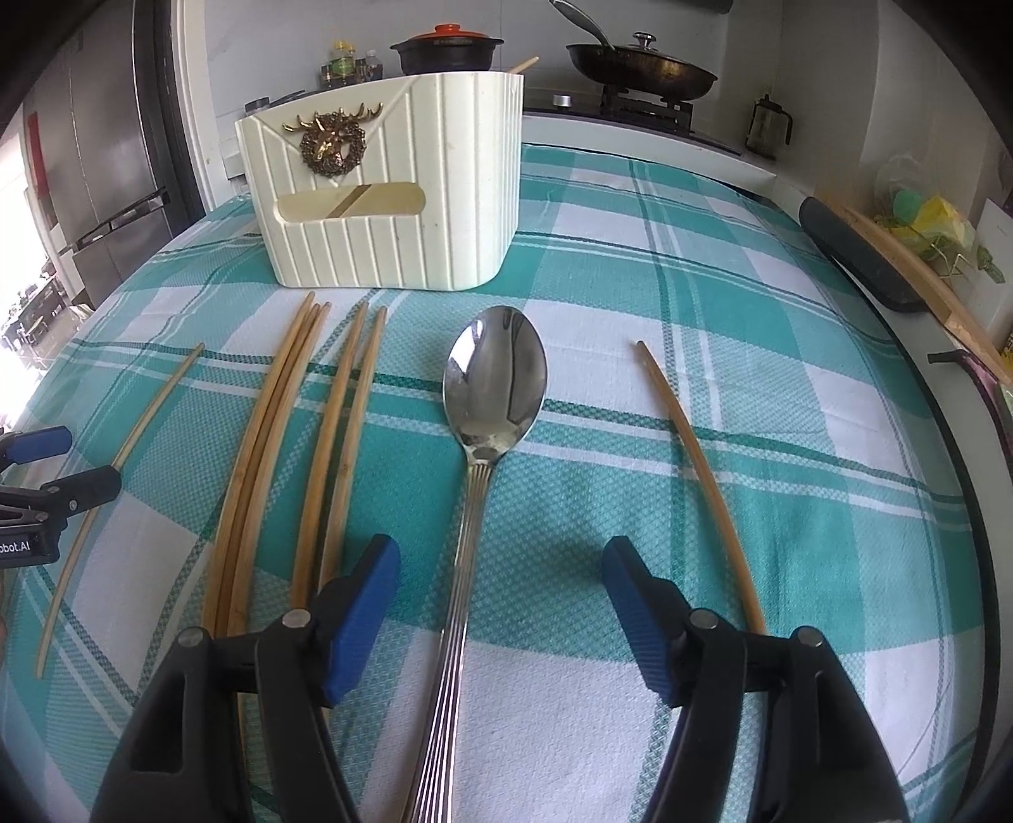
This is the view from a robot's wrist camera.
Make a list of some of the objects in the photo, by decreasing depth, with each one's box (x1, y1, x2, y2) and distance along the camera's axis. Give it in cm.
white plastic basket: [236, 72, 523, 291], 16.4 cm
silver metal spoon: [401, 306, 548, 823], 14.8 cm
wooden chopstick: [317, 306, 387, 591], 12.1 cm
wooden chopstick: [289, 301, 368, 608], 10.7 cm
wooden chopstick: [201, 291, 315, 637], 10.6 cm
wooden chopstick: [227, 303, 330, 636], 10.1 cm

